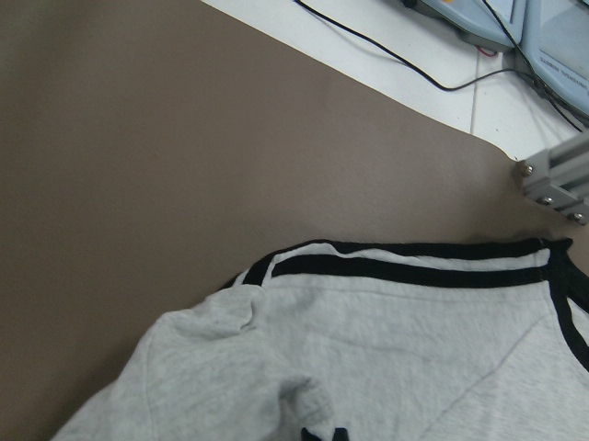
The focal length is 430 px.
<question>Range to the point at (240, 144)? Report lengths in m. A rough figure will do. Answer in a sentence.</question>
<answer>Relative to the camera, the point at (240, 144) sits at a depth of 0.25 m.</answer>
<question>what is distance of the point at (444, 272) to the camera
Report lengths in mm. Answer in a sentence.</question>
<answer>The camera is separated from the point at (444, 272) by 273 mm.</answer>
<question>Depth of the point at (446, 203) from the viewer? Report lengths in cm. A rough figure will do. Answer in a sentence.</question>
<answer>The range from the camera to the point at (446, 203) is 30 cm.</answer>
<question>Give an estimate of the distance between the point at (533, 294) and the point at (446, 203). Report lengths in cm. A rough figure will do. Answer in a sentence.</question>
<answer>The distance from the point at (533, 294) to the point at (446, 203) is 9 cm.</answer>
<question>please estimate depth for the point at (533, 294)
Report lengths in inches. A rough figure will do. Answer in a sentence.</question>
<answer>In camera coordinates, the point at (533, 294) has a depth of 12 in.</answer>
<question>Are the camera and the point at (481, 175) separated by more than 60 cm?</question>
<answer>Nope.</answer>
